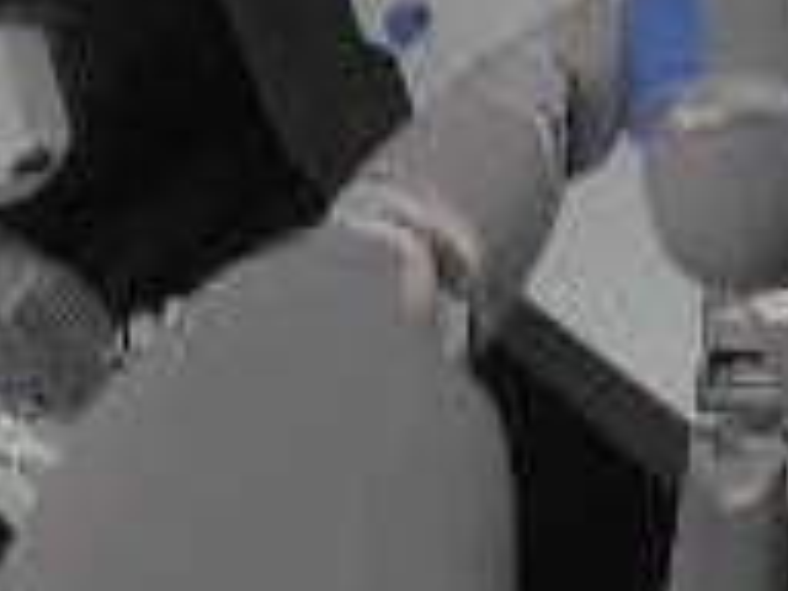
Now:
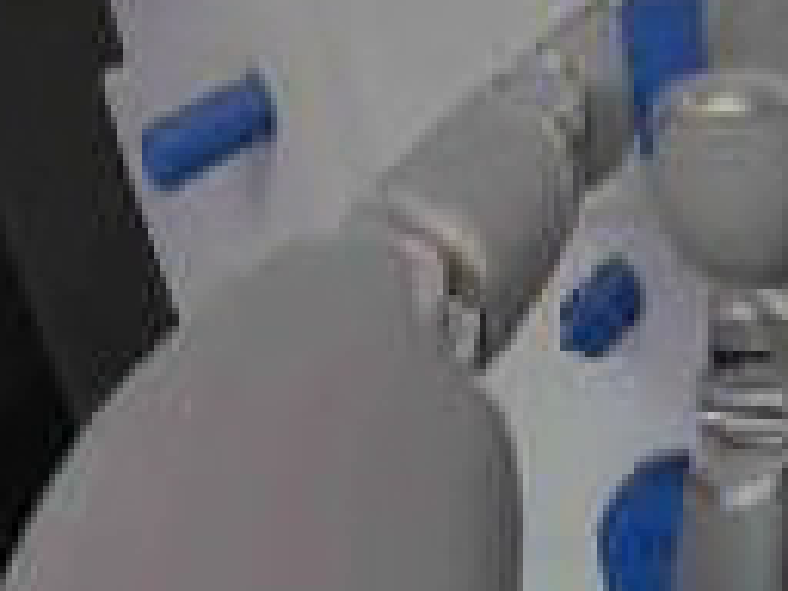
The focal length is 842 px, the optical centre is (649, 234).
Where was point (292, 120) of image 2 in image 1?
out of view
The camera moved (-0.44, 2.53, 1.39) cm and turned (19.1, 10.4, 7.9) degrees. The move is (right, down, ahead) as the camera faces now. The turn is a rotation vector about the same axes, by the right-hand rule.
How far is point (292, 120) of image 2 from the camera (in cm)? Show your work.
Match in image 1: out of view, so can't triangulate
Depth ≈ 21.9 cm
